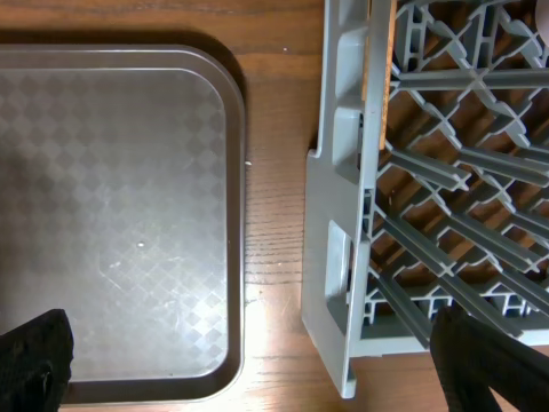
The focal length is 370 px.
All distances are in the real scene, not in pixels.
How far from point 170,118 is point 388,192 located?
0.586 ft

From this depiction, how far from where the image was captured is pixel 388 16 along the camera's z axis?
174 millimetres

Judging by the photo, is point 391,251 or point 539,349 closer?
point 391,251

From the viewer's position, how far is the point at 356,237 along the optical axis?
0.206m

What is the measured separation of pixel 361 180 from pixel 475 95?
0.151m

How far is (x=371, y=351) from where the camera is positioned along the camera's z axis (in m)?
0.318

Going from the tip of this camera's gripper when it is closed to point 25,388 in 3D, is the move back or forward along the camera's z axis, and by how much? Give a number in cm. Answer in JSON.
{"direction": "back", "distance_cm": 1.8}

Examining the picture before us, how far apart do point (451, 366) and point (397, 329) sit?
0.827ft

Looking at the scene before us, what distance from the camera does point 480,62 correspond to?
268 mm

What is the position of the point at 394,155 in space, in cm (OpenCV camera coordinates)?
(8.6, -3.7, 27.7)

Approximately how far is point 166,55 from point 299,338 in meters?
0.265

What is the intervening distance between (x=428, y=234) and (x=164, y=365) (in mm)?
259

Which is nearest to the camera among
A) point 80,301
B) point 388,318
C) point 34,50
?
point 34,50

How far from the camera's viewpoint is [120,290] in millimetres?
305

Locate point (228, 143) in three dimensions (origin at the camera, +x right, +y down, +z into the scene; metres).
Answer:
(-0.036, -0.047, 0.280)

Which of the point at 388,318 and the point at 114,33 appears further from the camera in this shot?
the point at 388,318

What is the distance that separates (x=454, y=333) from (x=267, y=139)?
217mm

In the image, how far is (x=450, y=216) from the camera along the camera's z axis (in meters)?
0.304

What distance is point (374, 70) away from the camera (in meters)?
0.178

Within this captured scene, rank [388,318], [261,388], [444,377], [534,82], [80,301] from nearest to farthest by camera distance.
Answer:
[444,377] → [534,82] → [80,301] → [388,318] → [261,388]

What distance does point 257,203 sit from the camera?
30.1cm

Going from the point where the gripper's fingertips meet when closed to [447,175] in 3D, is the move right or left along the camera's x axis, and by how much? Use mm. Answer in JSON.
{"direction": "right", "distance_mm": 105}

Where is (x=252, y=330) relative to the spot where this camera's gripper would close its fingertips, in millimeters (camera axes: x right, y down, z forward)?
(-12, 78, 242)

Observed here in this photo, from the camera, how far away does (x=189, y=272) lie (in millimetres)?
309

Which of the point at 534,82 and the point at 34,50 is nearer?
the point at 34,50

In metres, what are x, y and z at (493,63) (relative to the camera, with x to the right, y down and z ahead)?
(0.151, -0.099, 0.268)

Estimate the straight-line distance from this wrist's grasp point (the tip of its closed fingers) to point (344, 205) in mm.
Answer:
138
